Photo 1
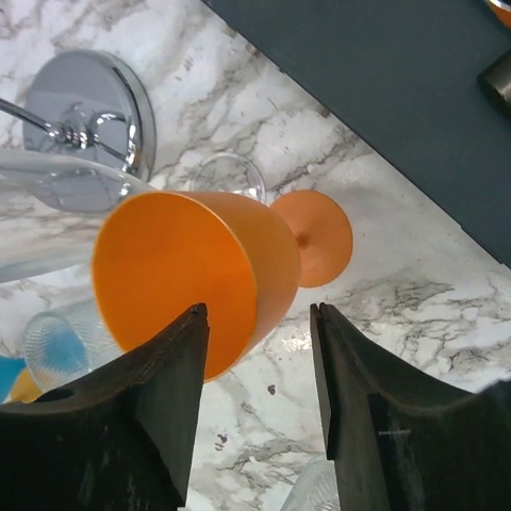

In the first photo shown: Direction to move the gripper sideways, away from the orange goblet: right.
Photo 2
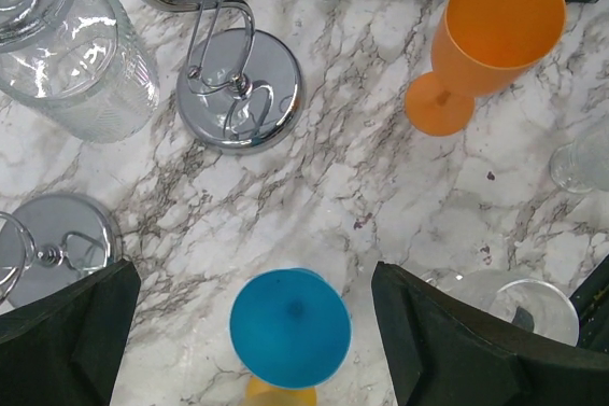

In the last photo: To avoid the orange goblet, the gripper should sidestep left.
